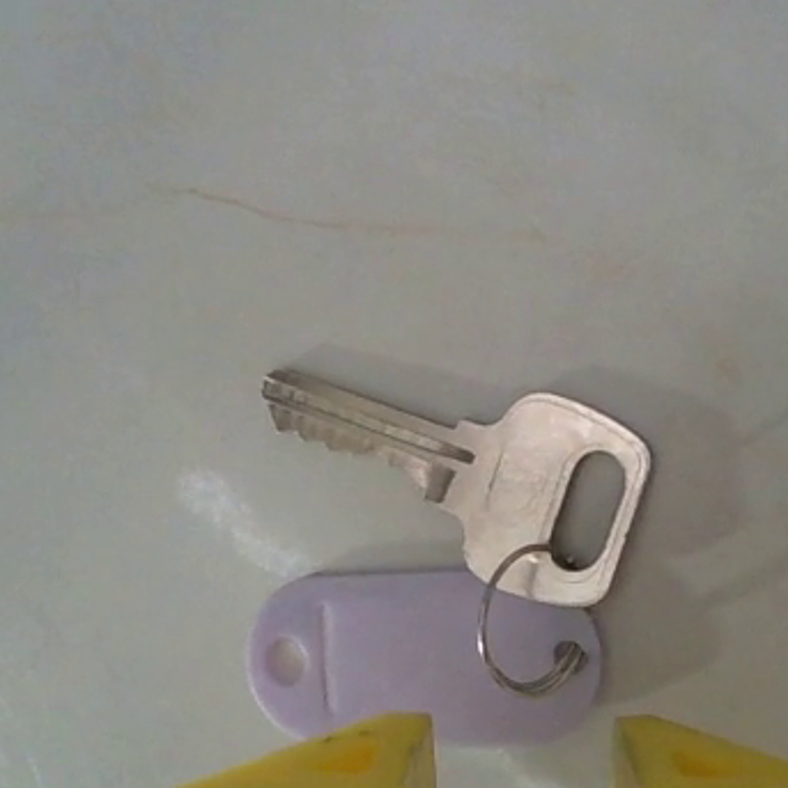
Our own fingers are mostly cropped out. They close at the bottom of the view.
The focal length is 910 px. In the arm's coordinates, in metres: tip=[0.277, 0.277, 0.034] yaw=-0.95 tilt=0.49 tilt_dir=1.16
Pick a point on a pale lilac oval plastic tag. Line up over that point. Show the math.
Pale lilac oval plastic tag: at (400, 660)
Where the gripper would land: (566, 691)
Gap right in the picture: about -0.023 m
Gap up in the picture: about 0.002 m
Picture right, in the arm's axes = (cos(yaw), sin(yaw)) = (cos(-0.95), sin(-0.95)) = (0.582, -0.813)
Picture up, in the arm's axes = (-sin(yaw), cos(yaw)) = (0.813, 0.582)
Move = gap right * picture right + gap up * picture up = -0.023 * (0.582, -0.813) + 0.002 * (0.813, 0.582) = (-0.012, 0.020) m
Target = tip + move = (0.277, 0.277) + (-0.012, 0.020) = (0.265, 0.297) m
Distance to move = sqrt((-0.012)^2 + 0.020^2) = 0.023 m
Lined up before moving (within 0.02 m)? 0.023 >= 0.02, so no
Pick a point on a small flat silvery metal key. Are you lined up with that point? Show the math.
Small flat silvery metal key: at (469, 456)
Where the gripper would land: (566, 691)
Gap right in the picture: about -0.013 m
Gap up in the picture: about 0.029 m
Picture right, in the arm's axes = (cos(yaw), sin(yaw)) = (cos(-0.95), sin(-0.95)) = (0.582, -0.813)
Picture up, in the arm's axes = (-sin(yaw), cos(yaw)) = (0.813, 0.582)
Move = gap right * picture right + gap up * picture up = -0.013 * (0.582, -0.813) + 0.029 * (0.813, 0.582) = (0.016, 0.027) m
Target = tip + move = (0.277, 0.277) + (0.016, 0.027) = (0.293, 0.304) m
Distance to move = sqrt(0.016^2 + 0.027^2) = 0.031 m
Lined up (within 0.02 m)? 0.031 >= 0.02, so no
